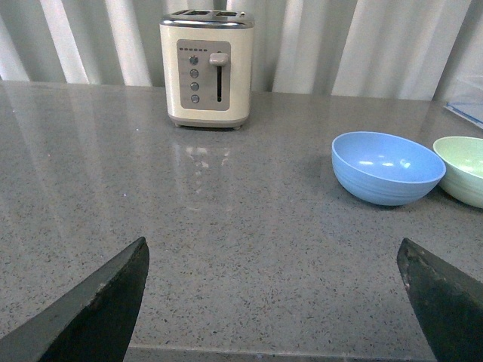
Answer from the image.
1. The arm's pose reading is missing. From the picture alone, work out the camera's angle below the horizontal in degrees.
32
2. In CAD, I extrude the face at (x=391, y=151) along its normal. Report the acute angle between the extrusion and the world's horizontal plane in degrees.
23
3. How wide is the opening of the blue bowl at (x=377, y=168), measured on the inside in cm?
13
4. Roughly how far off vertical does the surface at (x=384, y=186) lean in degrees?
12
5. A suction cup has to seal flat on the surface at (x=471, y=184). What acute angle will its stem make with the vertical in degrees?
74
